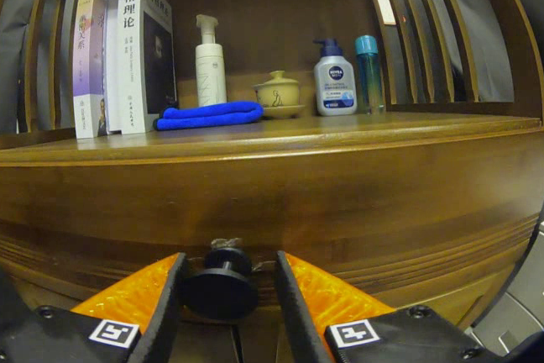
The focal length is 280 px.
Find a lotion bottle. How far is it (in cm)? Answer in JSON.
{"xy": [333, 71], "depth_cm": 38.3}
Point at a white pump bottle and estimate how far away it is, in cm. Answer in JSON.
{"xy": [210, 51], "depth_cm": 38.8}
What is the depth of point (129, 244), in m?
0.17
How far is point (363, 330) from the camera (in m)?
0.06
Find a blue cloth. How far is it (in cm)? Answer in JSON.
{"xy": [236, 113], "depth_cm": 34.4}
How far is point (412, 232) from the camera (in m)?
0.14
